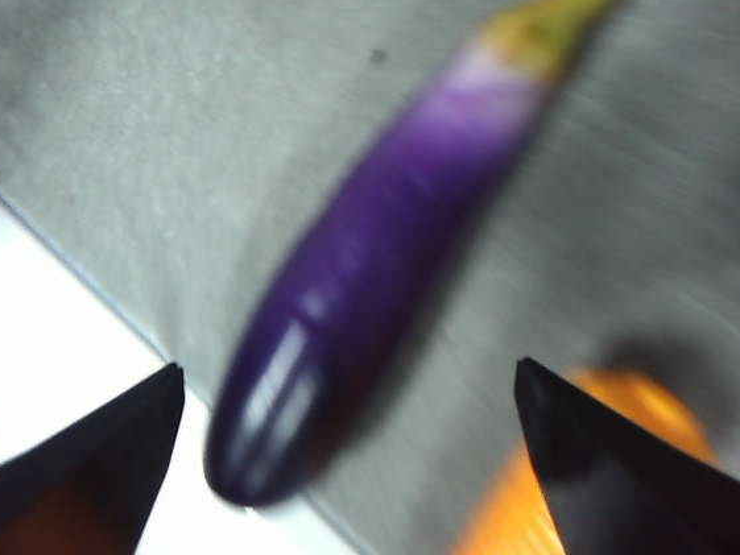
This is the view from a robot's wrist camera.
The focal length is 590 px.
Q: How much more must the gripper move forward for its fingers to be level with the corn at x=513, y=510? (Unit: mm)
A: 22 mm.
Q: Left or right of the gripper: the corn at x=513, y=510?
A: Right, as far as I can tell.
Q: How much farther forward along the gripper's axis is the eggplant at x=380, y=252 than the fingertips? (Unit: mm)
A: Estimated 72 mm.
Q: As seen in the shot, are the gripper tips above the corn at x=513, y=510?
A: Yes.
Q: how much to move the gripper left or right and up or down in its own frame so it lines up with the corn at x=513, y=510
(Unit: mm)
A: Move the gripper 44 mm right and 57 mm down.
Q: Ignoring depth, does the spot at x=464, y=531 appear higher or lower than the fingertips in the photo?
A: In the photo, the spot at x=464, y=531 appears lower than the fingertips.
